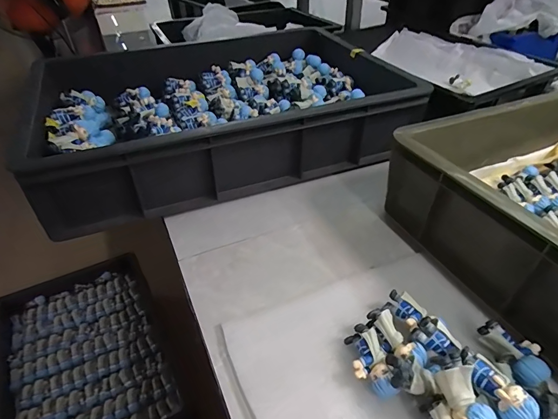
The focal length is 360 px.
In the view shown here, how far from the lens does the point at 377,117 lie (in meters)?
0.56

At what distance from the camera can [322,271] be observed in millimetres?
444

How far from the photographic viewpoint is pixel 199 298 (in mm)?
410

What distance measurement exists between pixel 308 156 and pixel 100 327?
2.719 feet

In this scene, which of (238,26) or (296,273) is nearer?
(296,273)

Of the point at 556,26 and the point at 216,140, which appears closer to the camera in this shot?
the point at 216,140

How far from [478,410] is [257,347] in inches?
7.54

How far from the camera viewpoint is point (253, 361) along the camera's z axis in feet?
1.14

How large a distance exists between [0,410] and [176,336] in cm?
44.9

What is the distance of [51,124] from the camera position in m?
0.52

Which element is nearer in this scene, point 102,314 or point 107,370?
point 107,370

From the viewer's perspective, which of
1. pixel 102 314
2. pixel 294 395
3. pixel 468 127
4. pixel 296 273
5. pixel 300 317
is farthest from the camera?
pixel 102 314

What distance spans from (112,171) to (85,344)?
75.3 cm

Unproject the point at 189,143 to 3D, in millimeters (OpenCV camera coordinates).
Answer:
(-111, -83, 452)

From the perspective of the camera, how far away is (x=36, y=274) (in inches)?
64.54

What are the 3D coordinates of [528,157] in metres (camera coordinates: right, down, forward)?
(0.387, -0.080, 0.573)

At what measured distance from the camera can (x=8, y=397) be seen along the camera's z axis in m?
0.88

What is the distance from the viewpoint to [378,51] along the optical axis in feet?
3.25

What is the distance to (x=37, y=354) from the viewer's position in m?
0.95

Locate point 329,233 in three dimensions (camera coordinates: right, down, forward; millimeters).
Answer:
(70, 33, 507)

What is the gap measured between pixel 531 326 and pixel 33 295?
1.23 meters

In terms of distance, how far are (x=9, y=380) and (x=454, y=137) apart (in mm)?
1121

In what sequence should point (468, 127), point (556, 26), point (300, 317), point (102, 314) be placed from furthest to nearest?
1. point (102, 314)
2. point (556, 26)
3. point (468, 127)
4. point (300, 317)
